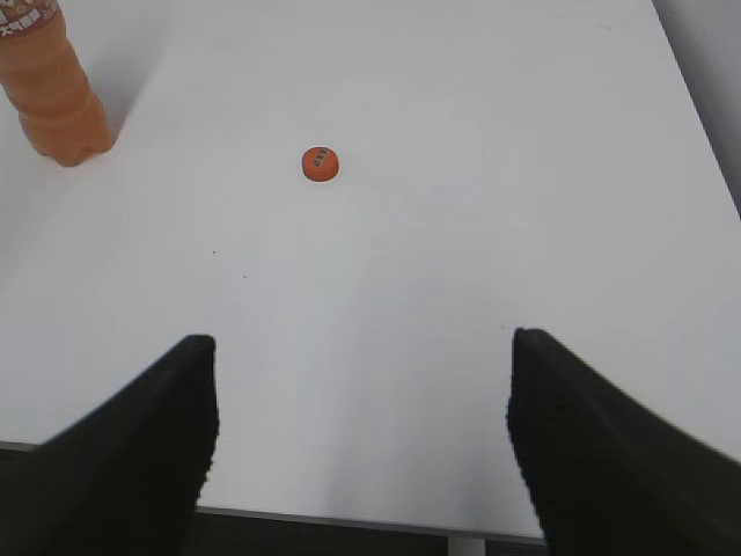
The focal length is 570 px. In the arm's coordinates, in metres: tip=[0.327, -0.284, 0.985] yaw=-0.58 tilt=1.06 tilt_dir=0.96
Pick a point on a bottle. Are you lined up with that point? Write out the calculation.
Bottle: at (46, 97)
Going straight down, the gripper lands at: (340, 553)
Offset right in the picture ≈ -0.217 m
Offset up in the picture ≈ 0.291 m
Picture right, in the arm's axes = (cos(yaw), sin(yaw)) = (cos(-0.58), sin(-0.58)) = (0.836, -0.548)
Picture up, in the arm's axes = (-sin(yaw), cos(yaw)) = (0.548, 0.836)
Move = offset right * picture right + offset up * picture up = -0.217 * (0.836, -0.548) + 0.291 * (0.548, 0.836) = (-0.022, 0.362) m
Target = tip + move = (0.327, -0.284) + (-0.022, 0.362) = (0.305, 0.078) m
Distance to move = sqrt((-0.022)^2 + 0.362^2) = 0.363 m
Lined up (within 0.02 m)? 0.363 >= 0.02, so no
